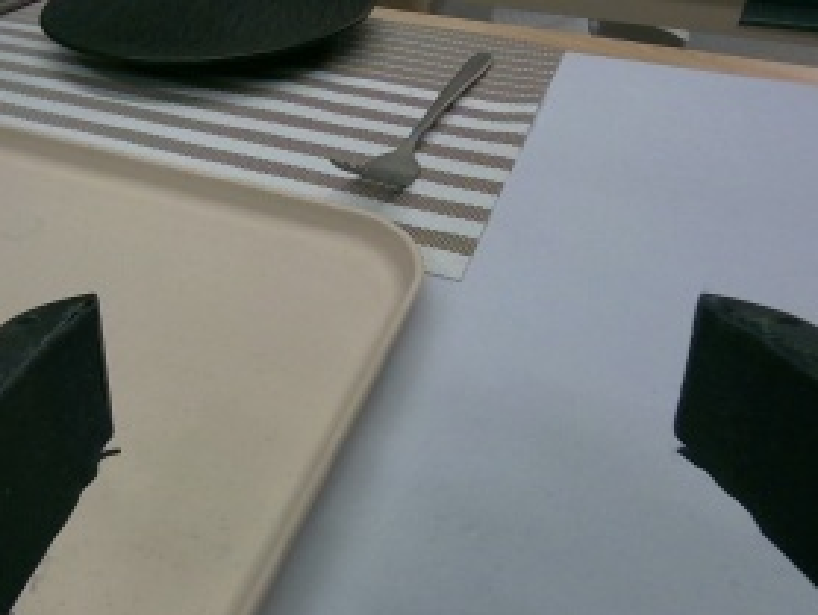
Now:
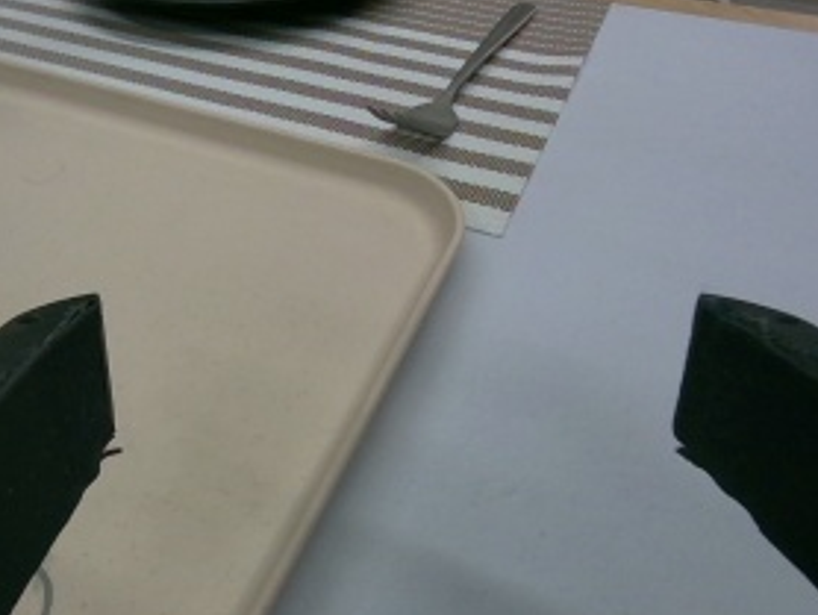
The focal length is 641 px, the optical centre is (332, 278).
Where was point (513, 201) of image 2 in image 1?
[472, 245]
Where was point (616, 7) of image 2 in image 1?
[569, 55]
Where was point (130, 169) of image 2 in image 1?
[105, 223]
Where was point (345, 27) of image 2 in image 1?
[313, 80]
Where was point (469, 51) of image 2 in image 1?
[430, 101]
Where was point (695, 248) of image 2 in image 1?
[643, 286]
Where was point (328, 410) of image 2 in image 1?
[294, 454]
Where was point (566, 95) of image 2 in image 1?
[522, 142]
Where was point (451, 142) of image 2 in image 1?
[413, 189]
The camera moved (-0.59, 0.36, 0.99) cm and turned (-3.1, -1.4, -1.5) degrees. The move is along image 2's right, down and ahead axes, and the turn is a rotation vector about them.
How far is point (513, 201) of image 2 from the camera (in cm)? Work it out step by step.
Same point in image 1: (472, 245)
Lens distortion: small
Corrected for the turn = (472, 245) rotated by (3.1, 1.4, 1.5) degrees = (490, 214)
Parallax in x = 490 − 513 = -23 px
Pixels from centre = 490 − 332 = 158 px
Depth = (focal length × move right − pixels from centre × move ahead) / parallax = (641 × (-0.59) − 158 × 0.99) / (-23) = (-378.19 − 156.42) / (-23) = -534.61 / (-23) = 23.2 cm
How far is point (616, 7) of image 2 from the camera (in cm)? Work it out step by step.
Same point in image 1: (569, 55)
Lens distortion: small
Corrected for the turn = (569, 55) rotated by (3.1, 1.4, 1.5) degrees = (598, 20)
Parallax in x = 598 − 616 = -18 px
Pixels from centre = 598 − 332 = 266 px
Depth = (focal length × move right − pixels from centre × move ahead) / parallax = (641 × (-0.59) − 266 × 0.99) / (-18) = (-378.19 − 263.34) / (-18) = -641.53 / (-18) = 35.6 cm
